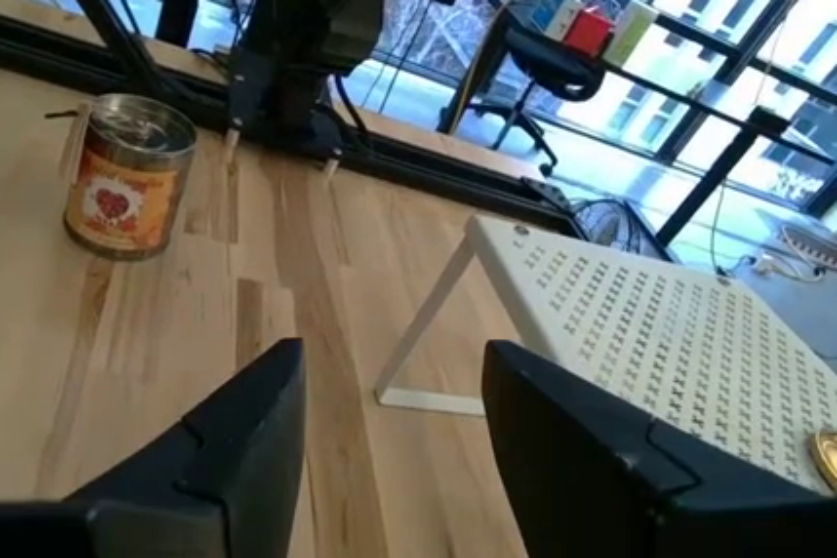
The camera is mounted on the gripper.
Determine how far the end effector tips are from the orange label at (119, 196). Tell me briefly.
Something like 0.348 m.

